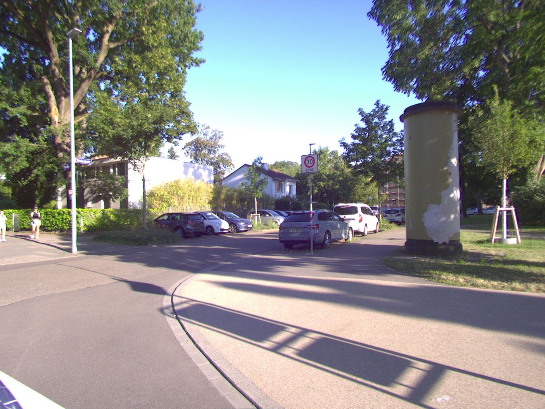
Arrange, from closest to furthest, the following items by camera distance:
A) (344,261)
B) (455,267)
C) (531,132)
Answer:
(455,267), (344,261), (531,132)

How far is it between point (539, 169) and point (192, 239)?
22059mm

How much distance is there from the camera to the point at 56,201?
33.3m

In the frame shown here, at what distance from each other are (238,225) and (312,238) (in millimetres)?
11448

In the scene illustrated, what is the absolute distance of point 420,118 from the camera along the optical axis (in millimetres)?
9778

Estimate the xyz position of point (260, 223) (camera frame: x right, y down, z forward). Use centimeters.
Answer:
(-96, 148, 2673)

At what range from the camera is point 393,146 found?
76.2 feet

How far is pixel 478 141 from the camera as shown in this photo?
12.8 meters

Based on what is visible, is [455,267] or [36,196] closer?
[455,267]

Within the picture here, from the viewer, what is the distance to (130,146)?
16641mm

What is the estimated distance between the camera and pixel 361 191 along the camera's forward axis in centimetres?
6999

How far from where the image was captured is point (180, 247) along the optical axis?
1478 cm

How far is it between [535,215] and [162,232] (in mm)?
20450

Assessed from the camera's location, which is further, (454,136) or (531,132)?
(531,132)

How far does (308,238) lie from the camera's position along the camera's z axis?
12.2m

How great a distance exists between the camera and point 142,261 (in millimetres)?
10505

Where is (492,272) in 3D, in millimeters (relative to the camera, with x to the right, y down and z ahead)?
(4190, 1271, 6778)

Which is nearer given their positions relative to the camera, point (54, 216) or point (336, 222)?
point (336, 222)

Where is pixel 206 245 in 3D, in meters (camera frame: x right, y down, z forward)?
(-3.06, 1.87, 15.67)

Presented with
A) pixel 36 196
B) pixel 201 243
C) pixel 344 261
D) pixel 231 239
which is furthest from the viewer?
pixel 36 196

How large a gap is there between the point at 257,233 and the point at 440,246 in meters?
15.6

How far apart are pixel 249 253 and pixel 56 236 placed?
14556 mm

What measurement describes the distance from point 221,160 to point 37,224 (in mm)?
44516
